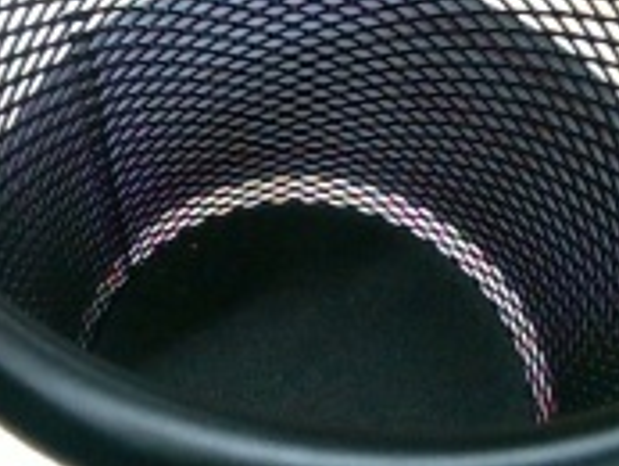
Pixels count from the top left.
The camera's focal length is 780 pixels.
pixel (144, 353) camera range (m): 0.136
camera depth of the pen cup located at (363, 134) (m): 0.144
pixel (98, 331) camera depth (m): 0.137
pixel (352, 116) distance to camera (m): 0.140
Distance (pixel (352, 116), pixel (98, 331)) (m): 0.059
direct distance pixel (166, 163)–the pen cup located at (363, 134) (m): 0.036
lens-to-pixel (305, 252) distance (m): 0.150
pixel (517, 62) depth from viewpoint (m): 0.120
